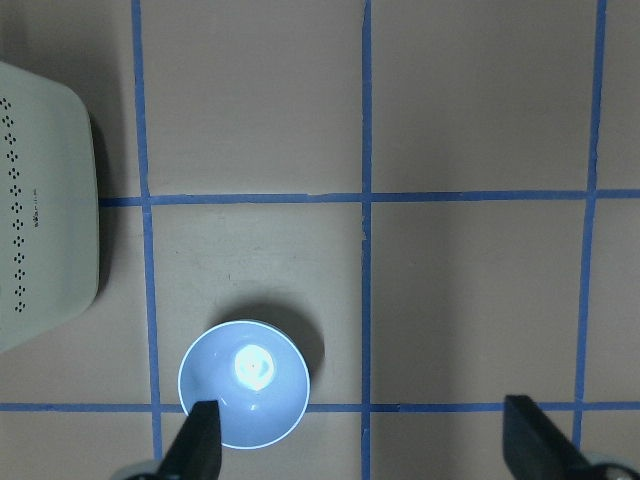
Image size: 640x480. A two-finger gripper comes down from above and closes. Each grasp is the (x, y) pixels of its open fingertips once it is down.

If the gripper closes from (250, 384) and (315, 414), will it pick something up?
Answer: Yes

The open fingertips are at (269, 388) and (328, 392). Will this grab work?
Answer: Yes

